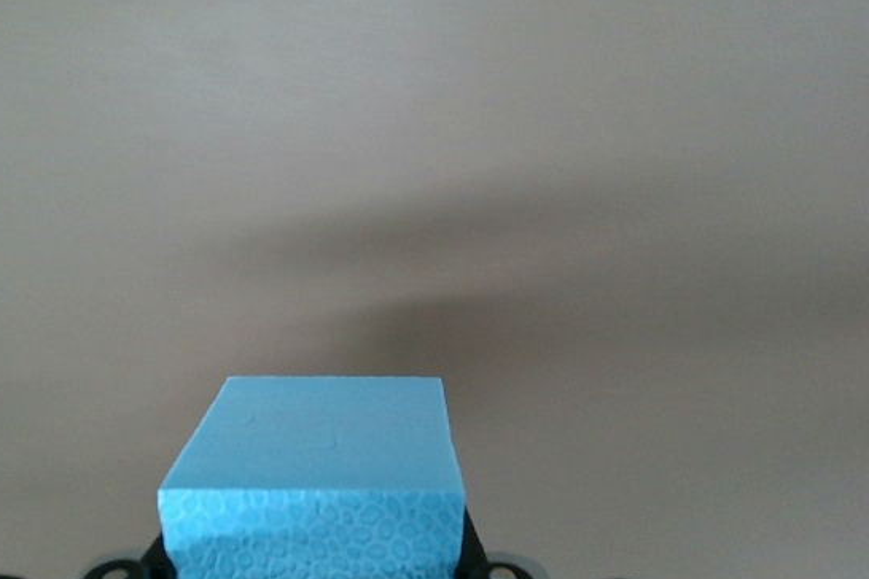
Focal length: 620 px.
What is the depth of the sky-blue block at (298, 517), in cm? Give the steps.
Real size ≈ 5.7 cm
Opposite edges: (161, 517), (462, 517)
Size in the image = 462 - 161 = 301 px
Distance from the camera = focal length · real size / size in the image = 620 · 5.7 / 301 = 11.7 cm
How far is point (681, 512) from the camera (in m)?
0.40
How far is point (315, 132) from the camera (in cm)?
33.3
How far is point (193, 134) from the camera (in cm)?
33.2
